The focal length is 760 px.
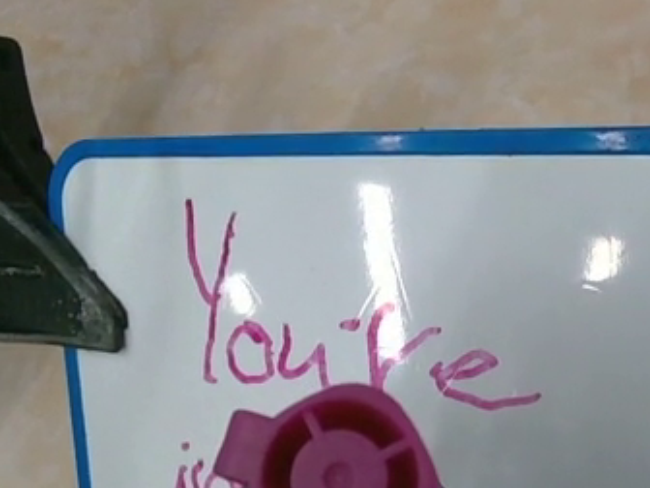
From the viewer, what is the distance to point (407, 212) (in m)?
0.186

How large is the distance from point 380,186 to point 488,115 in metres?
0.185

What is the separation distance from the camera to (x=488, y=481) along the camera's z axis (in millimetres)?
177

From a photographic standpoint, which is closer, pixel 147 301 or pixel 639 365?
pixel 639 365

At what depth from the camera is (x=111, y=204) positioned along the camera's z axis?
0.241 meters

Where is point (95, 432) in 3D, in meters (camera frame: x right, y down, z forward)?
(-0.079, 0.065, 0.259)

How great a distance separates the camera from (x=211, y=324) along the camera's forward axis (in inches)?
8.81

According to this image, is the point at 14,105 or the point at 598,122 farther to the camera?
the point at 598,122

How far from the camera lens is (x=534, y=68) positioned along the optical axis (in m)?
0.358

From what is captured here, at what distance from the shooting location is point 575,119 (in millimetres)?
336

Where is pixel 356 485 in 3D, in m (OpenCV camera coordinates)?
(0.003, 0.022, 0.067)

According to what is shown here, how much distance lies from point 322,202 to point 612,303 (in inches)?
3.05

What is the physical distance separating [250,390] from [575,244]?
102 mm

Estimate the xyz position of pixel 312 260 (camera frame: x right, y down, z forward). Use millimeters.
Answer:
(-3, 5, 202)

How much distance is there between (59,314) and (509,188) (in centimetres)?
15.4

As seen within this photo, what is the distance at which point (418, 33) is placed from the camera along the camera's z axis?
1.318ft

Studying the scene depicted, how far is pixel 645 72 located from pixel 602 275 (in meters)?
0.204

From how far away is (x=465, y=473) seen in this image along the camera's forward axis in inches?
7.11

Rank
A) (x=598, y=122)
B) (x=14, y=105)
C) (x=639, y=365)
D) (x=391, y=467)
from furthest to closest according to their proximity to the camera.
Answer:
(x=598, y=122) > (x=14, y=105) > (x=639, y=365) > (x=391, y=467)

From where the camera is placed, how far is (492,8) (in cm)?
38.7

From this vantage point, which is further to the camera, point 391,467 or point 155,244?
point 155,244

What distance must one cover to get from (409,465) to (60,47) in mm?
540

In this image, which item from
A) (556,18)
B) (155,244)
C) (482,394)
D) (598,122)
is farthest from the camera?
(556,18)
